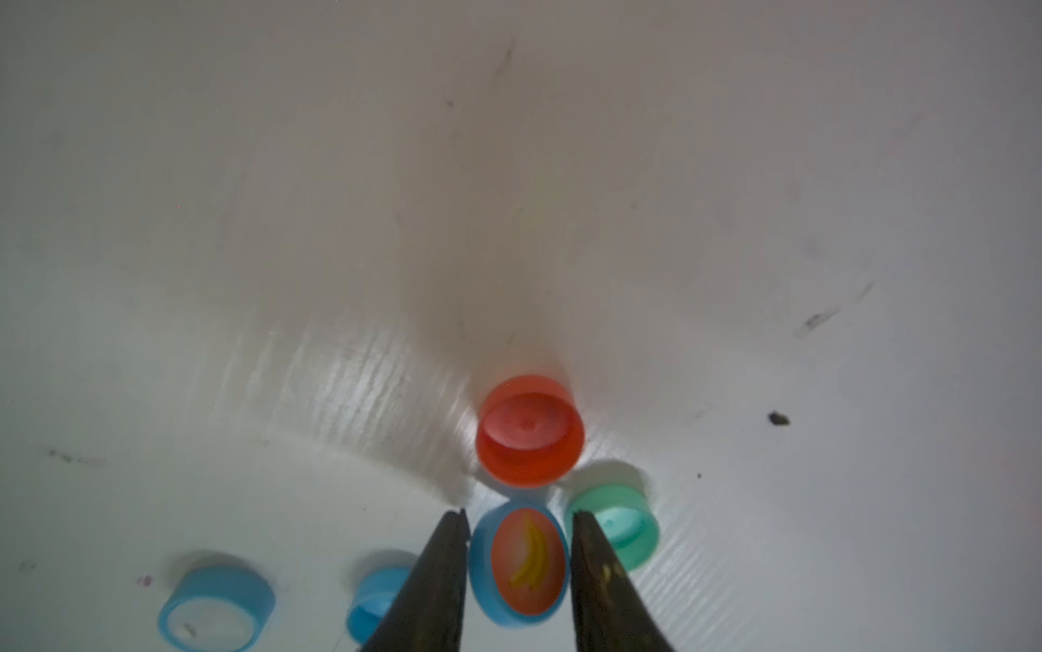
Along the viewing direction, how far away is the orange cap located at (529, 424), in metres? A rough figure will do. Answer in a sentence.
Relative to the camera, the orange cap located at (529, 424) sits at a depth of 0.09 m.
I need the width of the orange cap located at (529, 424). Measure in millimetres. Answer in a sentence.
The span of the orange cap located at (529, 424) from edge to edge is 26 mm.
